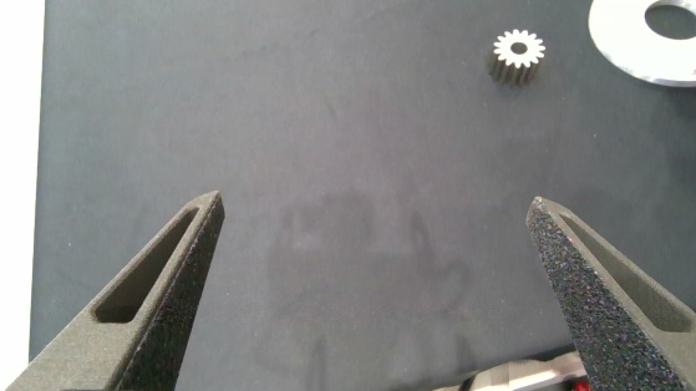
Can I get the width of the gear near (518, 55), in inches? 1.6in
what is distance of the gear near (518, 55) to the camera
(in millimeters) 346mm
